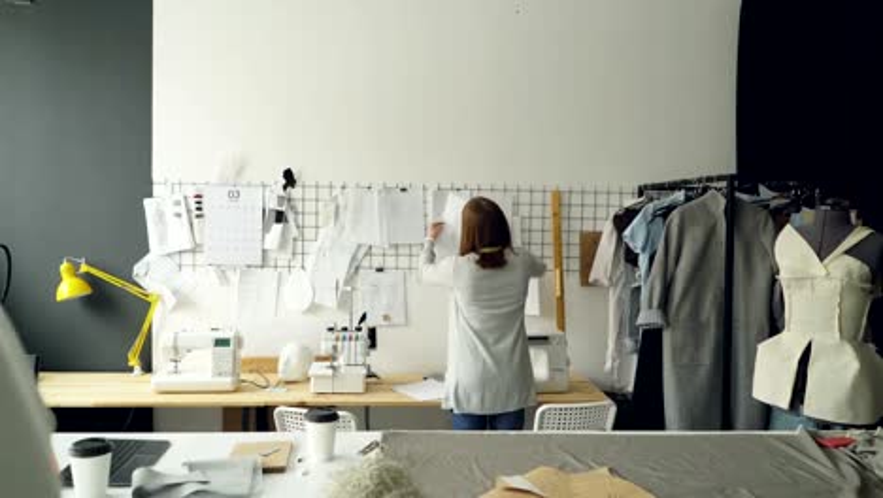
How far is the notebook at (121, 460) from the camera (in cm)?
172.9
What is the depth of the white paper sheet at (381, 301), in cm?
367.4
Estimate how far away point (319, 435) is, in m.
1.70
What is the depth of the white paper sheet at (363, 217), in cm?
365.6
